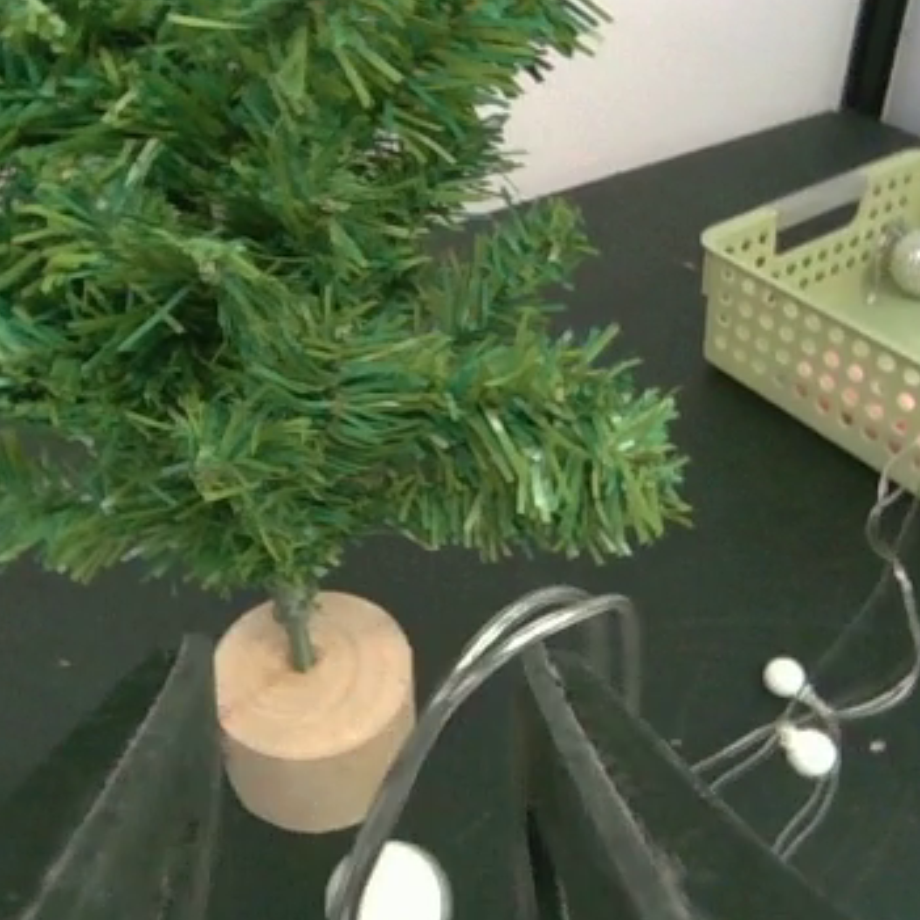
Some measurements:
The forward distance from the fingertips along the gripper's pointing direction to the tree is 18cm.
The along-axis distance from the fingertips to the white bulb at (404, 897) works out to 18cm.
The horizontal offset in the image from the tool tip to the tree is 5cm left.
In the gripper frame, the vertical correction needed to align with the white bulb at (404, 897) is 27cm down.
